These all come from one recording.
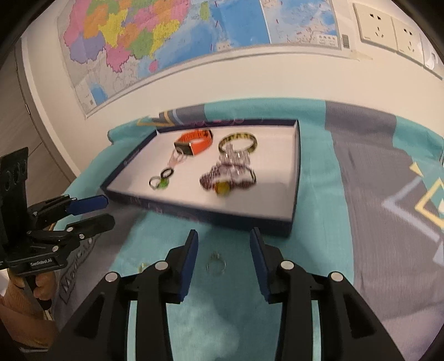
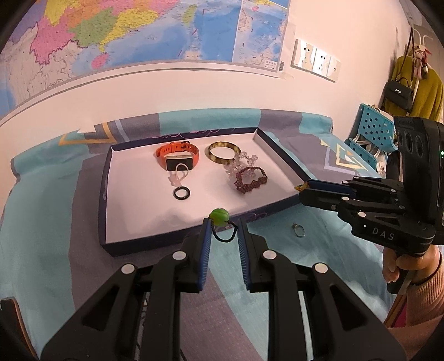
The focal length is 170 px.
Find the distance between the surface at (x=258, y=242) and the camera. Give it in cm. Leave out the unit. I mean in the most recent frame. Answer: 9.0
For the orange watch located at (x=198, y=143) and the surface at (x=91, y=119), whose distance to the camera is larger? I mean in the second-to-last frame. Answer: surface at (x=91, y=119)
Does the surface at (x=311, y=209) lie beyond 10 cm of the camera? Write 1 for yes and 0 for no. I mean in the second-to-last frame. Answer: 1
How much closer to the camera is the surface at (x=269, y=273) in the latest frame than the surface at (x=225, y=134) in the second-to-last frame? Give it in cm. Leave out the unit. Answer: 22.1
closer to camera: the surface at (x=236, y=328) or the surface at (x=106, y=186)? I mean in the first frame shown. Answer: surface at (x=236, y=328)
